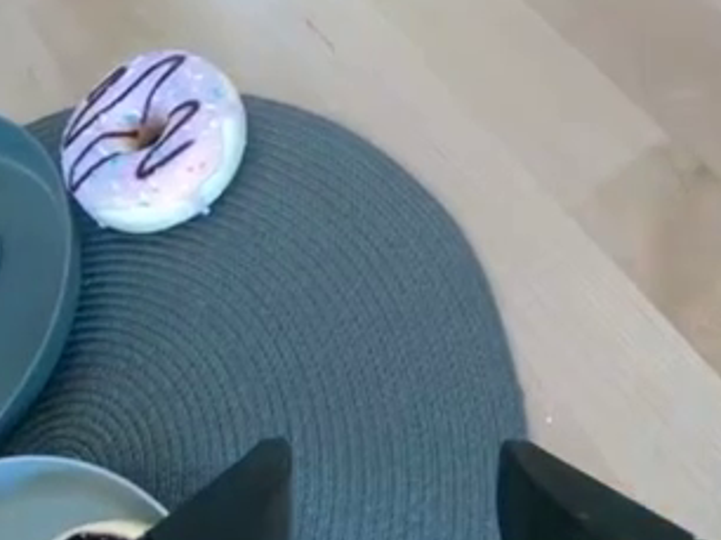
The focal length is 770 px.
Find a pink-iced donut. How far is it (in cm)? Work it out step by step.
Position in the image: (154, 135)
Opposite edges: (87, 212), (224, 76)
Apparent size = √((224 − 87)² + (212 − 76)²) = 193 px
Actual size ≈ 8.1 cm
Distance = focal length × actual size ÷ apparent size = 770 × 8.1 ÷ 193 = 32.3 cm
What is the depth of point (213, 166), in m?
0.311
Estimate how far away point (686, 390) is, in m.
0.250
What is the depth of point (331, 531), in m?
0.268
